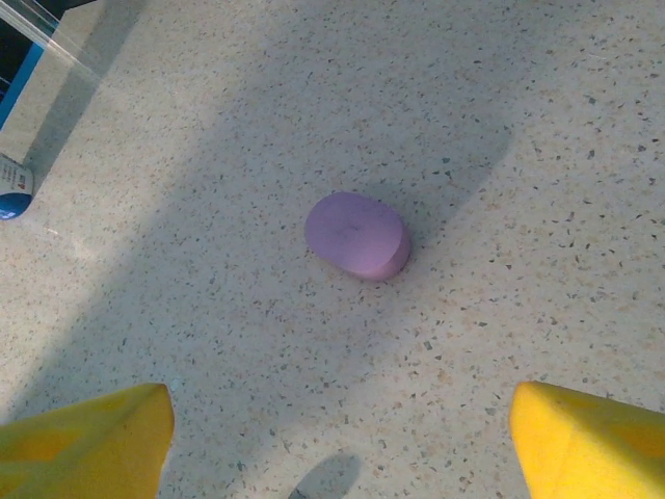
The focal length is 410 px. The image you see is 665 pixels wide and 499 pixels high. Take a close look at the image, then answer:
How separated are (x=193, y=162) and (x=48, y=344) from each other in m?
0.194

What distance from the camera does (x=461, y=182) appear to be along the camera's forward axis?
225mm

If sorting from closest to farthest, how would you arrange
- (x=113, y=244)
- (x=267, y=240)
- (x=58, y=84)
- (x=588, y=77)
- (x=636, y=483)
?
(x=636, y=483) → (x=588, y=77) → (x=267, y=240) → (x=113, y=244) → (x=58, y=84)

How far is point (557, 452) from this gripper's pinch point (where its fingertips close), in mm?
44

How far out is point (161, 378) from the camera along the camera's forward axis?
0.270 meters

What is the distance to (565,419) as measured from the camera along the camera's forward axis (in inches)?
2.84

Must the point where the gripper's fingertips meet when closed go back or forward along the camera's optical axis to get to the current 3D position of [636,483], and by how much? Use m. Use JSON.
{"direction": "back", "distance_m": 0.037}

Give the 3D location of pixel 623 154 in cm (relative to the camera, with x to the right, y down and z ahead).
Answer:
(14.0, -4.8, 19.4)

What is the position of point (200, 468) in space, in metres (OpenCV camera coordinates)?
(-0.078, 0.125, 0.234)

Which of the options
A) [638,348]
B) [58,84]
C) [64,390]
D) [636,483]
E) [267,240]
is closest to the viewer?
[636,483]

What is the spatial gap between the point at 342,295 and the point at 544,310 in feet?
0.340

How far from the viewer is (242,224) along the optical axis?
286 mm

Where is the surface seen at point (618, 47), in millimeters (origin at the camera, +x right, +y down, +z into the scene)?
(151, -109, 214)

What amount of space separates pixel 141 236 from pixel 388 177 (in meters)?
0.210

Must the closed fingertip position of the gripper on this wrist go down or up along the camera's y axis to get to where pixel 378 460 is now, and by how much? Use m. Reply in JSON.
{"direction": "down", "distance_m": 0.064}

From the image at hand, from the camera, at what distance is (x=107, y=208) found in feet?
1.203

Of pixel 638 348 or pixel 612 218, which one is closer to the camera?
pixel 638 348

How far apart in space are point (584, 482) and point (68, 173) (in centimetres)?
49.1

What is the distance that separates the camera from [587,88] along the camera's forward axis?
0.213m

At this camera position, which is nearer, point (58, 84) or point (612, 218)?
point (612, 218)

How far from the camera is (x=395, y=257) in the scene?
204mm

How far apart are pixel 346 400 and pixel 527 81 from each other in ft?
0.668

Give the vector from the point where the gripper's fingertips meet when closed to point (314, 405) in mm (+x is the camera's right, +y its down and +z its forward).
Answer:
(-12, 47, 124)

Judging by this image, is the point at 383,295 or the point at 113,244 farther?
the point at 113,244

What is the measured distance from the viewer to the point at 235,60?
0.360 meters

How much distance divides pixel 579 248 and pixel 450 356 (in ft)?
0.256

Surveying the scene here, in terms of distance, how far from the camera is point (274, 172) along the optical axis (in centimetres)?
29.1
